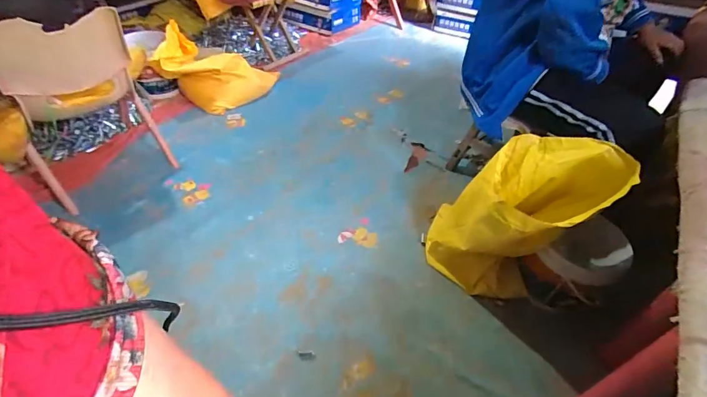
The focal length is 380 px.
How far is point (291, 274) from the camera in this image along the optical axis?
0.969m

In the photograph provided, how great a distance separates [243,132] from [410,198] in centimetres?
67.0

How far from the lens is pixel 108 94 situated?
0.993 metres

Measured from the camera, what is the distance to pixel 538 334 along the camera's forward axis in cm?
87.8

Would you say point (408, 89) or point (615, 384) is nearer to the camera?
point (615, 384)

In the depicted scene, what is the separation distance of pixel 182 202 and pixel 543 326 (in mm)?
1026

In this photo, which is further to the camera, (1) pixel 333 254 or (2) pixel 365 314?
(1) pixel 333 254

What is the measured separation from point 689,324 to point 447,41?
6.182 feet

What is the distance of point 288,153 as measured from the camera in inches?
52.49

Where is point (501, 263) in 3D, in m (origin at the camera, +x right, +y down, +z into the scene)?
(0.358, 0.158, 0.912)

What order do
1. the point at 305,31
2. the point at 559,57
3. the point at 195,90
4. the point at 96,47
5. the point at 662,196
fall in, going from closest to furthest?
the point at 662,196, the point at 559,57, the point at 96,47, the point at 195,90, the point at 305,31

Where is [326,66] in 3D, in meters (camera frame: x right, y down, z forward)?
(-0.129, -0.628, 1.790)

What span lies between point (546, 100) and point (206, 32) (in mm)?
1567

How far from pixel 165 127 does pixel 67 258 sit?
4.387ft

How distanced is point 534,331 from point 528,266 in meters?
0.154

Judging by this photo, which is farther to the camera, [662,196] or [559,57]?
[559,57]

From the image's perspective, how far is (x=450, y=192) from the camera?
1.209m

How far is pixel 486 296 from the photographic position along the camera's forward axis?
0.946 m

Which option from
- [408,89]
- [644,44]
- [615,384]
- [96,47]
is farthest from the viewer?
[408,89]

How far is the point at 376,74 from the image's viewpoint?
1.785 meters

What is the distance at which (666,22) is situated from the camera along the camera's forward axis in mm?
1070

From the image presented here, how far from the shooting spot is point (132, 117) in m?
1.335

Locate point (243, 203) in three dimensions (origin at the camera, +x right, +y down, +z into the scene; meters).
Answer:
(-0.335, 0.014, 1.143)
